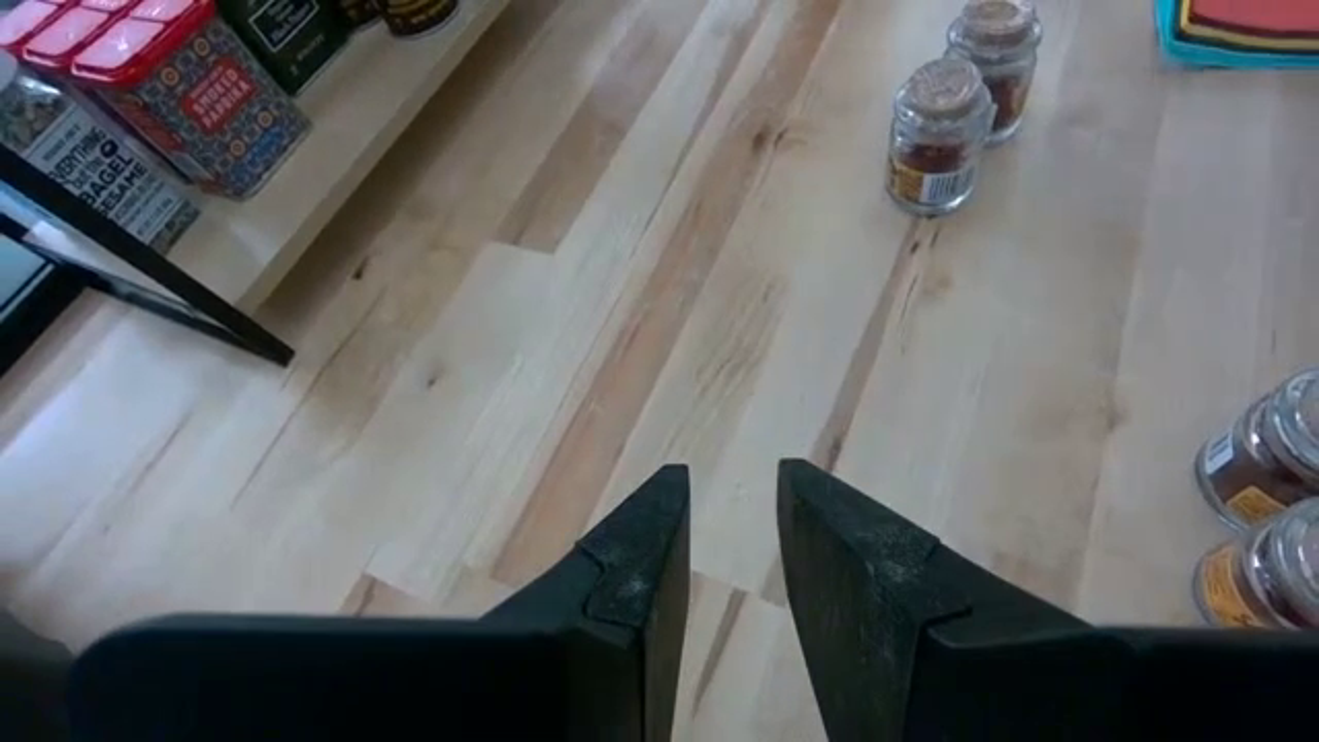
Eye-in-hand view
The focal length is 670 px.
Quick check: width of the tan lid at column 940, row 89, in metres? About 0.030 metres.
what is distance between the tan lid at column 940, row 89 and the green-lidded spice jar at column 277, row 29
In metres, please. About 0.370 metres.
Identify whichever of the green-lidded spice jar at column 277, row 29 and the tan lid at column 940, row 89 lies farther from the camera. The green-lidded spice jar.
